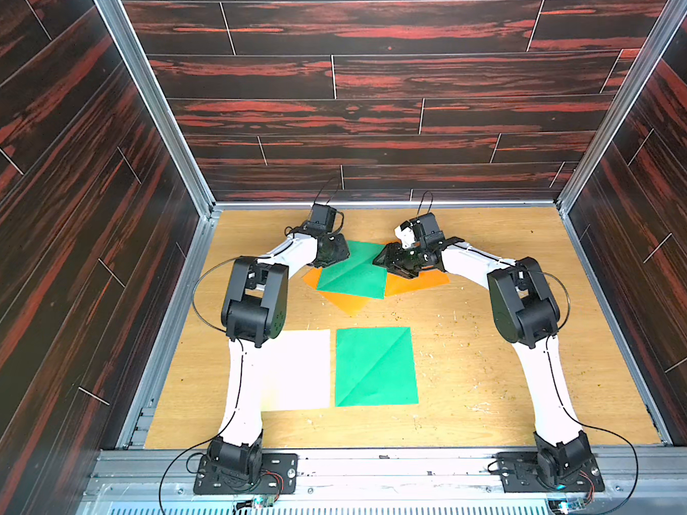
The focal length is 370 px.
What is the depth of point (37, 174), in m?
0.632
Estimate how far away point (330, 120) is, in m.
1.003
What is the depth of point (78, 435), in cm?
72.0
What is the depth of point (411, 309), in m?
0.996
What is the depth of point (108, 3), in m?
0.774
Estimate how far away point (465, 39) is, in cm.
85.2
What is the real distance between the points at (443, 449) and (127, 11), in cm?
116.4
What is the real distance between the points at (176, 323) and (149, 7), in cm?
74.2
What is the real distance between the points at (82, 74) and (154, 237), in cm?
39.7
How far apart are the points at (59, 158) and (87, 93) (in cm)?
17.4
